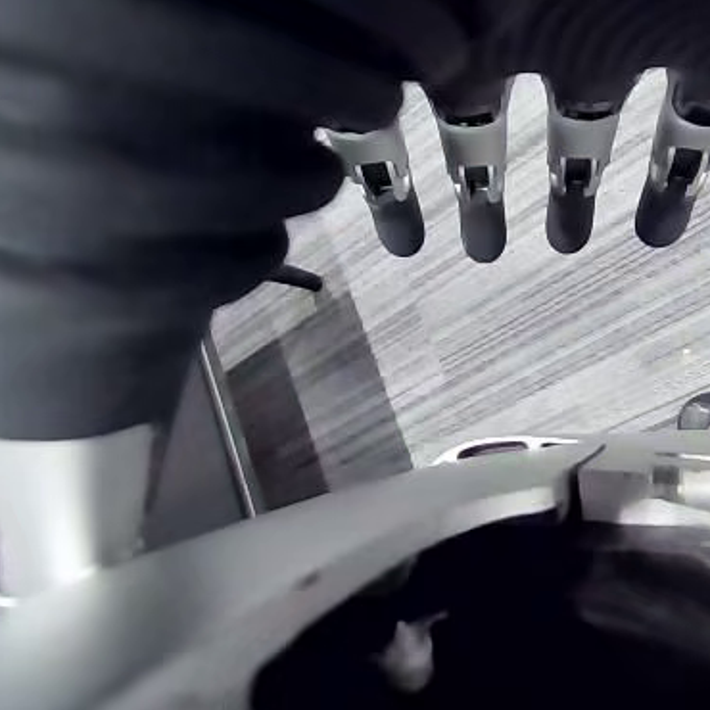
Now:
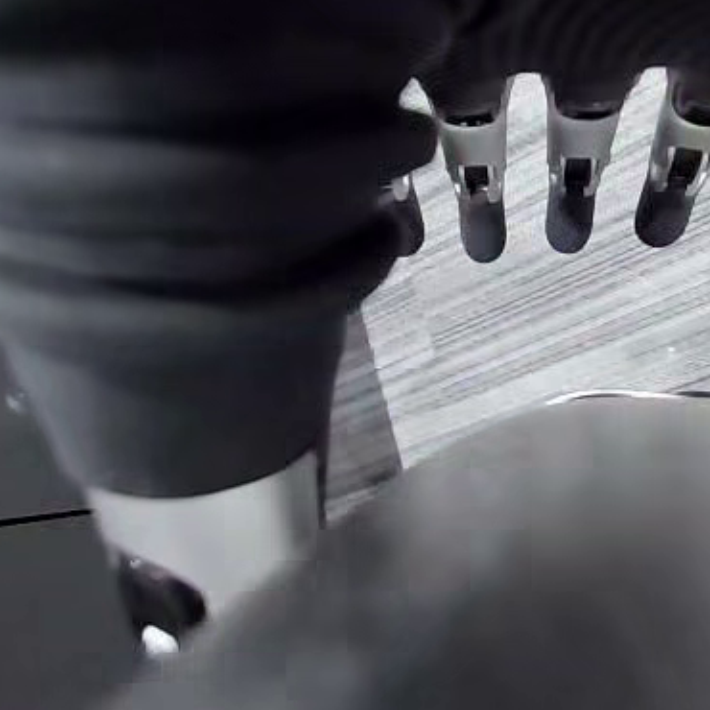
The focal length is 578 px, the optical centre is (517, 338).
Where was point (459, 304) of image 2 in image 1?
[464, 325]
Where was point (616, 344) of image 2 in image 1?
[629, 351]
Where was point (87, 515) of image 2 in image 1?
hidden
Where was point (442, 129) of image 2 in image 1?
on the gripper
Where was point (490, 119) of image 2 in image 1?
on the gripper
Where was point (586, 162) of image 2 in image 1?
on the gripper
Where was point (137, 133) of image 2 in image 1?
on the gripper
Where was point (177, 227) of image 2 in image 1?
on the gripper
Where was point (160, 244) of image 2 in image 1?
on the gripper
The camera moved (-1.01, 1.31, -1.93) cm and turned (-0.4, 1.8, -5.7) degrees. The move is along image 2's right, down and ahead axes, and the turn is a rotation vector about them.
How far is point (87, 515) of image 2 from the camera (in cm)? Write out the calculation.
Same point in image 1: hidden, so can't triangulate
Depth by eye ≈ 40.5 cm
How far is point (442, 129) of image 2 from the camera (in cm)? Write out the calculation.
Same point in image 1: it moves with the camera, so can't triangulate
Depth by eye ≈ 12.8 cm
